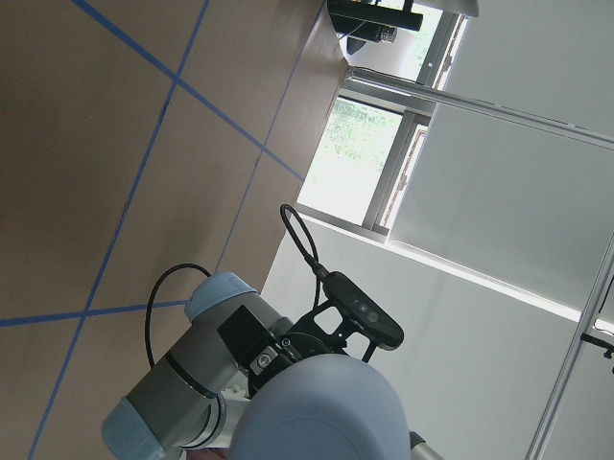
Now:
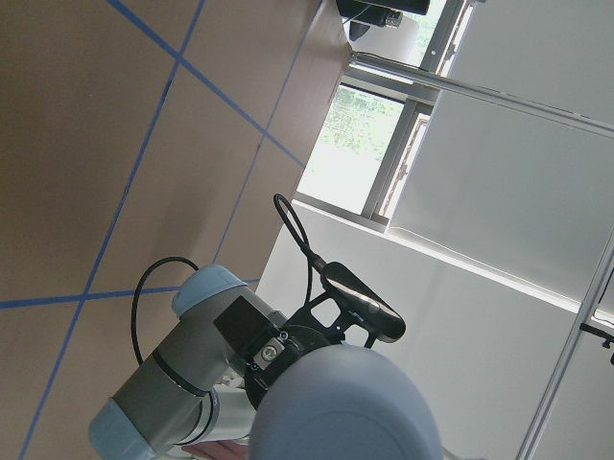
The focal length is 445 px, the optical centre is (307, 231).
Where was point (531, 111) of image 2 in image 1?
[526, 122]
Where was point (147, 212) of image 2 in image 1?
[146, 228]
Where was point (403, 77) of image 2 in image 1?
[399, 90]
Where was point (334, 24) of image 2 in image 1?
[330, 40]
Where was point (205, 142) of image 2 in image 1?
[204, 158]
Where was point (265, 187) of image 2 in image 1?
[264, 200]
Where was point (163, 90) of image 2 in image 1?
[161, 110]
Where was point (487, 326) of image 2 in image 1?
[490, 336]
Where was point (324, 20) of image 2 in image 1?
[320, 37]
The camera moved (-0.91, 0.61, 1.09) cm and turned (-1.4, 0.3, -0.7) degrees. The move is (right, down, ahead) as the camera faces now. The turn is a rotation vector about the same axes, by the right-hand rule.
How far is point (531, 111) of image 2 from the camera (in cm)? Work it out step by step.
Match in image 1: (526, 122)
Lens distortion: small
Without the rotation = (526, 122) rotated by (1.4, -0.3, 0.7) degrees = (526, 113)
Disparity in x = 526 − 531 = -5 px, too small to triangulate
Depth by eye ≈ 135.6 cm
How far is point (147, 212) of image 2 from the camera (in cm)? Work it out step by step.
Match in image 1: (146, 228)
Lens distortion: small
Without the rotation = (146, 228) rotated by (1.4, -0.3, 0.7) degrees = (143, 215)
Disparity in x = 143 − 147 = -4 px, too small to triangulate
Depth by eye ≈ 76.2 cm
